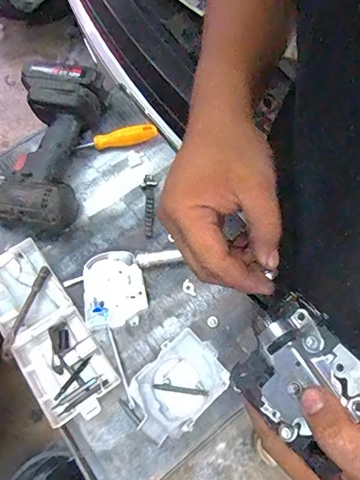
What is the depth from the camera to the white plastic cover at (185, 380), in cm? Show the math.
Opposite edges: (214, 349), (138, 428)
Physical span across the line of sight: about 12.5 cm
Span in pixels = sqrt((214 - 138)^2 + (428 - 349)^2) = 110 px
Focal length: about 420 px
Depth = focal length * physical span / span in pixels = 420 * 12.5 / 110 = 47.7 cm
